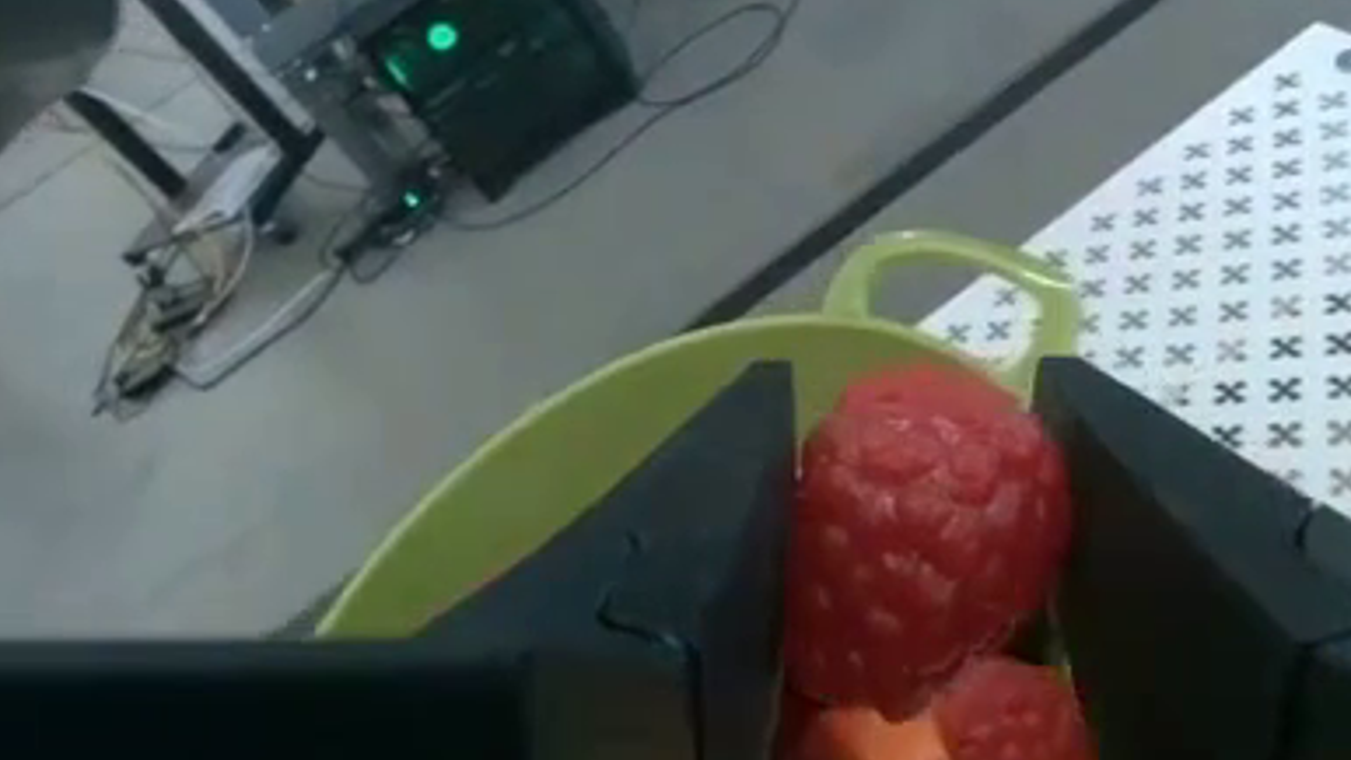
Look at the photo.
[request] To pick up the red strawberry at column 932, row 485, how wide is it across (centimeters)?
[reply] About 2.1 cm, judging by the image.
